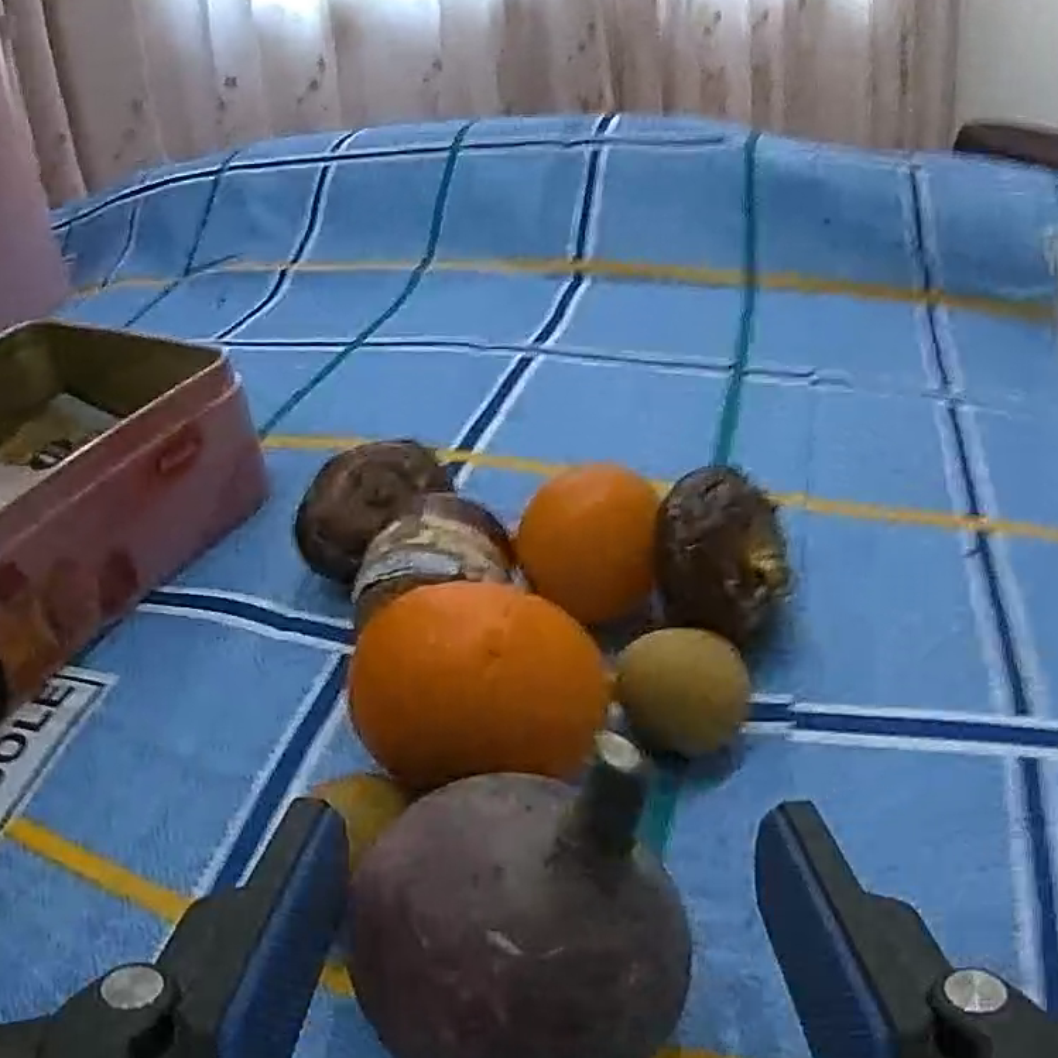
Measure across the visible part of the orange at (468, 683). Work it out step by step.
Actual size ~ 4.7 cm
Opposite edges: (348, 693), (608, 673)
Apparent size = sqrt((608 - 348)**2 + (693 - 673)**2) = 261 px
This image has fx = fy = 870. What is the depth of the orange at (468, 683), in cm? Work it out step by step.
Distance from the camera = focal length * actual size / apparent size = 870 * 4.7 / 261 = 15.7 cm
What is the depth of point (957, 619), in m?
0.190
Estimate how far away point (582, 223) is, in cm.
37.7
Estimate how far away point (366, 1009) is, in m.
0.109
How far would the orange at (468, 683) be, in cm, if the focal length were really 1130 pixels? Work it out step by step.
Distance from the camera = focal length * actual size / apparent size = 1130 * 4.7 / 261 = 20.3 cm
